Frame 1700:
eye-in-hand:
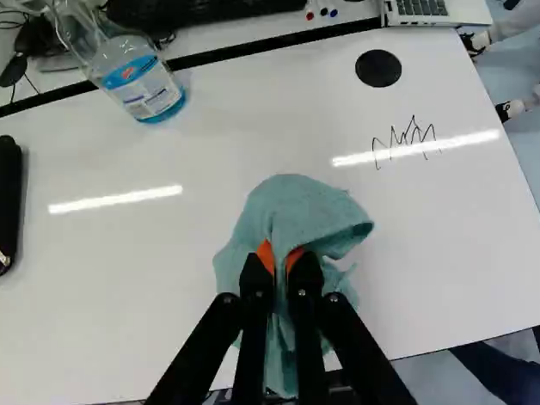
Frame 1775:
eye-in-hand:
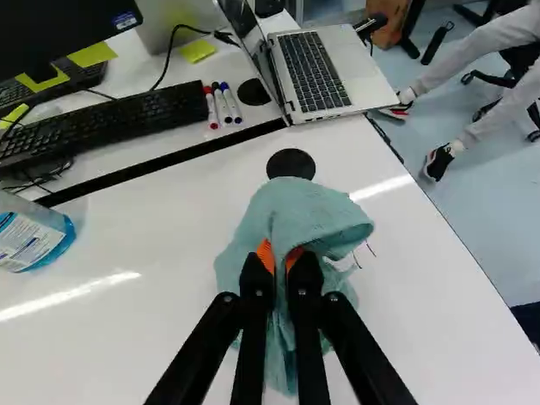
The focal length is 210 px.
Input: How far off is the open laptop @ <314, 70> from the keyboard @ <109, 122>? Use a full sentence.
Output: As the crow flies, the keyboard @ <109, 122> to the open laptop @ <314, 70> is 0.449 m.
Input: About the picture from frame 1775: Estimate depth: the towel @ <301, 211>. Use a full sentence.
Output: Measured from the camera, the towel @ <301, 211> is 0.142 m away.
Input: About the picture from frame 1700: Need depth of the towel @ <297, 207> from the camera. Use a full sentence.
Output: The towel @ <297, 207> appears at a camera distance of 0.148 m.
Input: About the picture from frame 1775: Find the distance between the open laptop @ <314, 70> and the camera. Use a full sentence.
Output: The image puts the open laptop @ <314, 70> at a depth of 0.471 m.
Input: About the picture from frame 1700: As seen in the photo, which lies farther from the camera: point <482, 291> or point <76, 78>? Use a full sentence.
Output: Ranking point <482, 291> and point <76, 78> by depth, the farther comes out as point <76, 78>.
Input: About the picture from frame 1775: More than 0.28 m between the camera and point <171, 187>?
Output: Yes.
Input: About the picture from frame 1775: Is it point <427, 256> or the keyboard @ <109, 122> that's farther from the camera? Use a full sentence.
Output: Depth comparison of point <427, 256> and the keyboard @ <109, 122>: the farther is the keyboard @ <109, 122>.
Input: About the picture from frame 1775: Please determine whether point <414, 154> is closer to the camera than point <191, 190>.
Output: No.
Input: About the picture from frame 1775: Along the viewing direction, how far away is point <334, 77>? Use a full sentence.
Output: Point <334, 77> is at a depth of 0.456 m.
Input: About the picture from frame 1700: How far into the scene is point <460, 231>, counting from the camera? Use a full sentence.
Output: From the lens, point <460, 231> is about 0.321 m away.
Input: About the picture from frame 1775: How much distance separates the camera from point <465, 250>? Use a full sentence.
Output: Measured from the camera, point <465, 250> is 0.293 m away.
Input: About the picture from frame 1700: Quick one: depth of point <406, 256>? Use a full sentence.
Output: In camera coordinates, point <406, 256> has a depth of 0.319 m.
